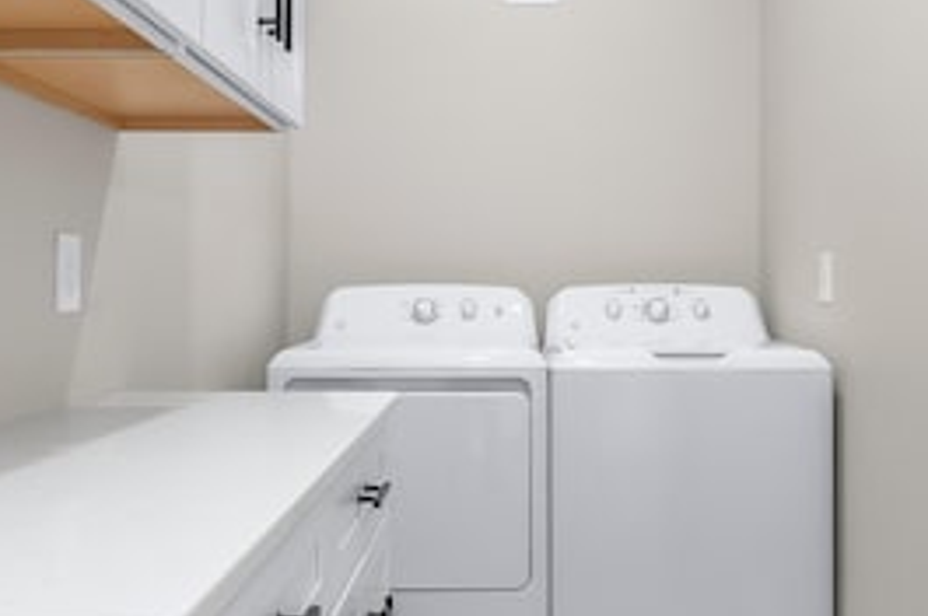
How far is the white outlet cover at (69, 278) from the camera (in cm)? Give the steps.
Endpoints: (69, 232), (69, 314)
Physical size: about 12.7 cm
Size in the image = 314 - 232 = 82 px
Focal length: about 1130 px
Distance = focal length * physical size / size in the image = 1130 * 12.7 / 82 = 175.0 cm
